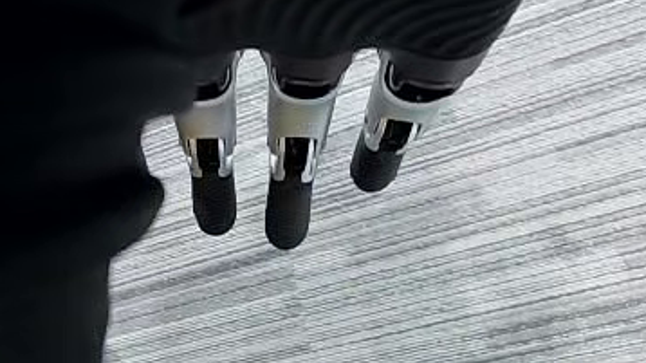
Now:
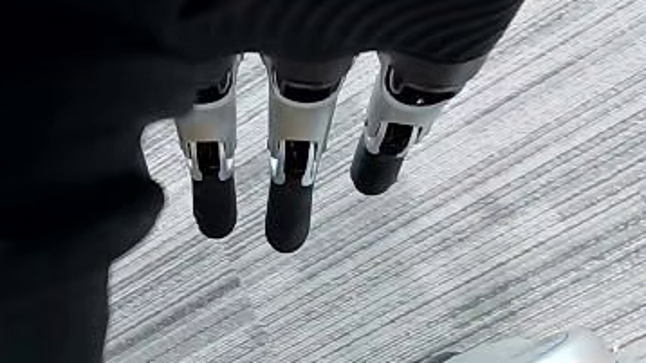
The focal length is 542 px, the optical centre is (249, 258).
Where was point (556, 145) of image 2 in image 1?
[642, 193]
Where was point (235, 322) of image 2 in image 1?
[275, 288]
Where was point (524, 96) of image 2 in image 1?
[622, 137]
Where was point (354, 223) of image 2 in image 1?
[415, 221]
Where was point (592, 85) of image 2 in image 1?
out of view
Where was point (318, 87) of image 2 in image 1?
on the gripper
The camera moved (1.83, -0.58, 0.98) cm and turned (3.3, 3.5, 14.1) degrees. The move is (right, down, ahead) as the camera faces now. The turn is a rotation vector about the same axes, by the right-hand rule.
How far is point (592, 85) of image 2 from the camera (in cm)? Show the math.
Same point in image 1: out of view, so can't triangulate
Depth ~ 51.2 cm
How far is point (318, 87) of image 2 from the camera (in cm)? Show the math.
Same point in image 1: it moves with the camera, so can't triangulate
Depth ~ 12.9 cm
